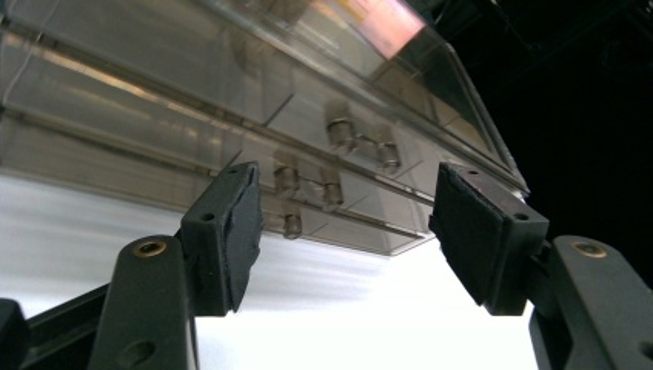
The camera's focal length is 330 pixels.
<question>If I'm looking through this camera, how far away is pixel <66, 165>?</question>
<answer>0.124m</answer>
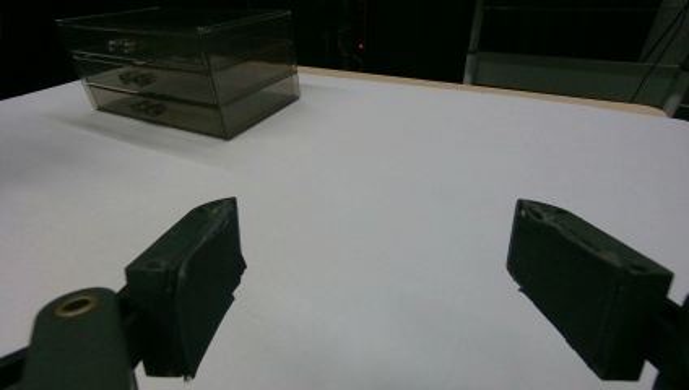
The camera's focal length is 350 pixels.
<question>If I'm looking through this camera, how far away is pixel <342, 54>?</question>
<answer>1.620m</answer>
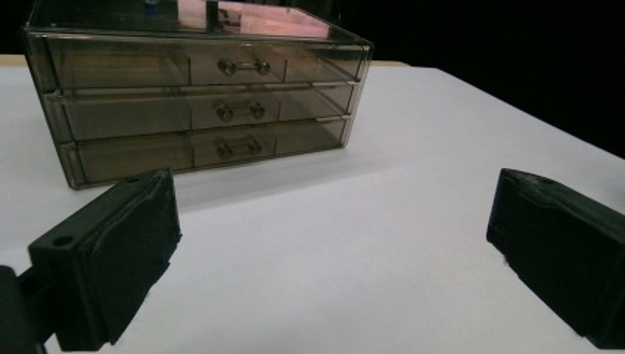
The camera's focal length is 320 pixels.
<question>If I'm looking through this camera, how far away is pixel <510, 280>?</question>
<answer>0.220m</answer>
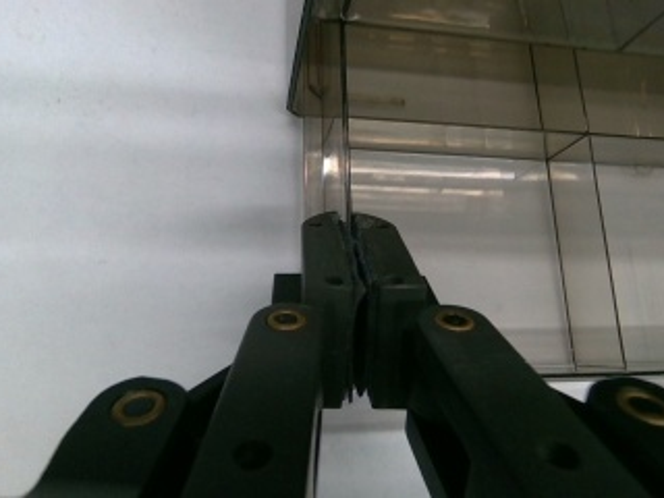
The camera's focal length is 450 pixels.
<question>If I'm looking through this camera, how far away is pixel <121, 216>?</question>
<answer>0.119m</answer>
